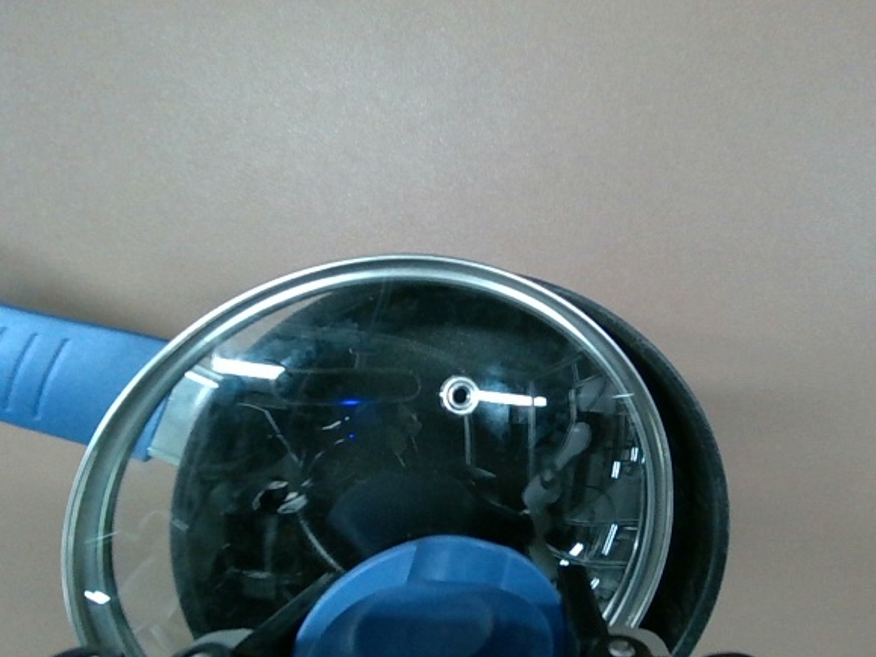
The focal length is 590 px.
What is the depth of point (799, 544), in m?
0.28
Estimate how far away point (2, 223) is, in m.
0.23
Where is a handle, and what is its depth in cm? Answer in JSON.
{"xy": [61, 371], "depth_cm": 16.3}
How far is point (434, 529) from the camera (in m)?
0.16
